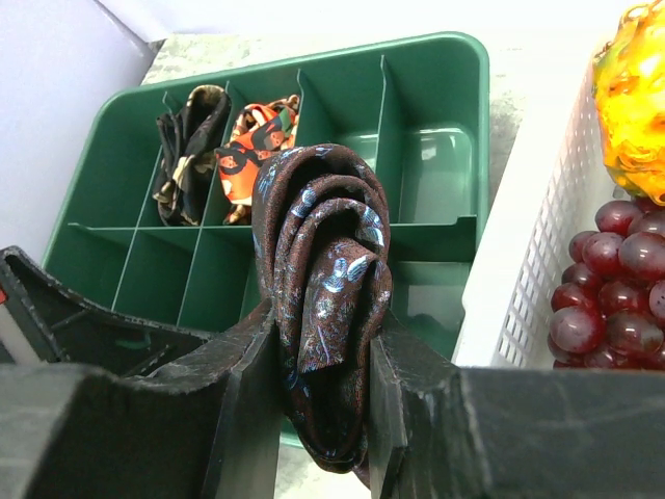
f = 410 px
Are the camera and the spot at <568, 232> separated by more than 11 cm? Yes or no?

yes

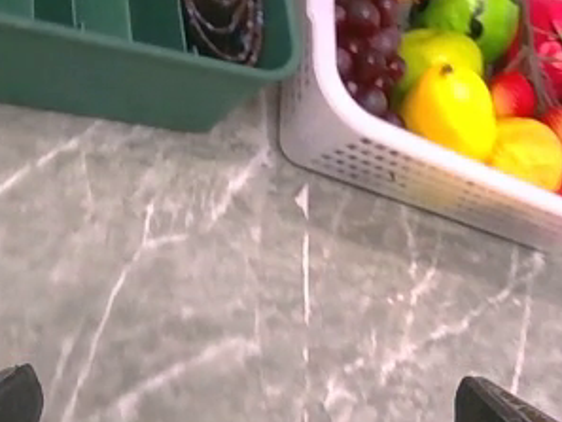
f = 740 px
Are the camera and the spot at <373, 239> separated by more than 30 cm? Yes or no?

yes

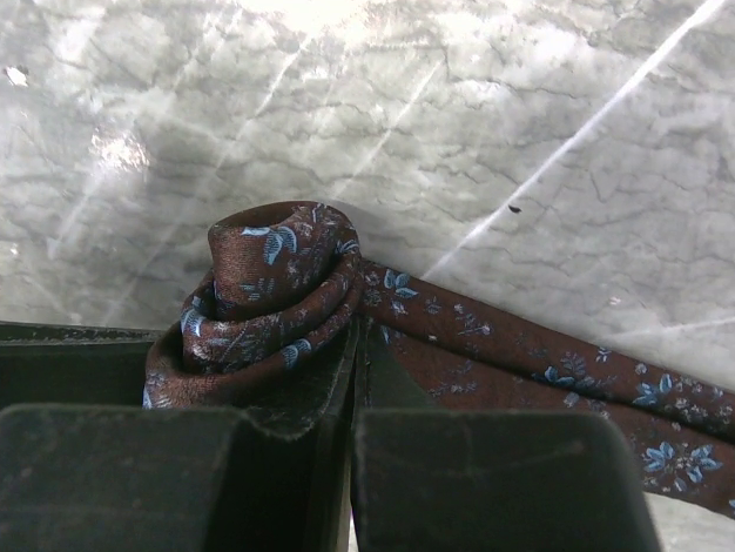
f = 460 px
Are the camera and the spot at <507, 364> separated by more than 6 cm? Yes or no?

yes

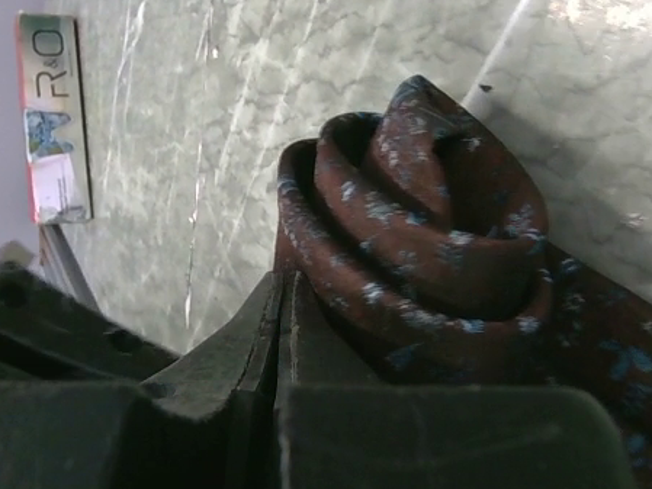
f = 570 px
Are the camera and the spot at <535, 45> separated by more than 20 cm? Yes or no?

no

